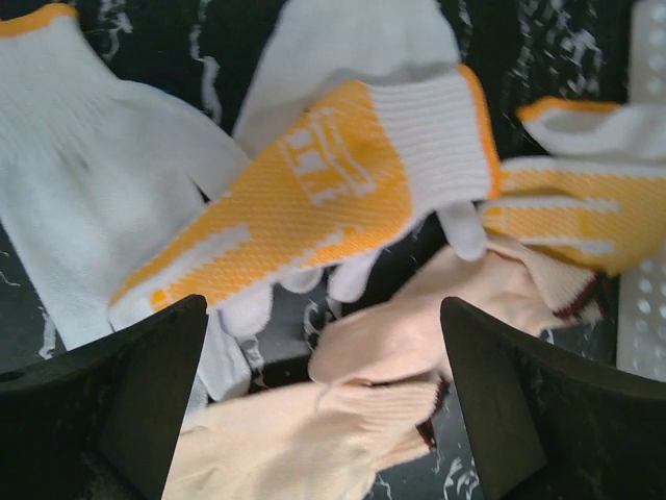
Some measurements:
Counting only the direction the gripper points, the yellow-palmed glove at (586, 205) is ahead of the jaw tips by 10 centimetres.
The TCP must translate sideways to align with the yellow-palmed glove at (586, 205), by 16 centimetres to the right.
